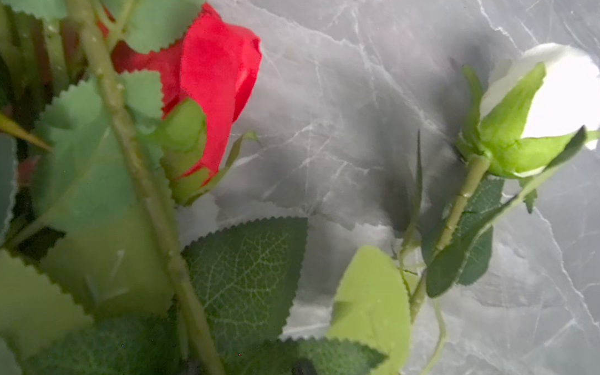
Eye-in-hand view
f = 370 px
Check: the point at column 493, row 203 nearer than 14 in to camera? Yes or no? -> yes
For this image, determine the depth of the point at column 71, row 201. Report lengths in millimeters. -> The point at column 71, row 201 sits about 79 mm away.
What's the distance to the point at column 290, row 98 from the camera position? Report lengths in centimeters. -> 15.9 cm.
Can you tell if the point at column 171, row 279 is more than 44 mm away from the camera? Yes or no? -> yes
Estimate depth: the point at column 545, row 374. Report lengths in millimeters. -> Roughly 216 mm from the viewpoint.
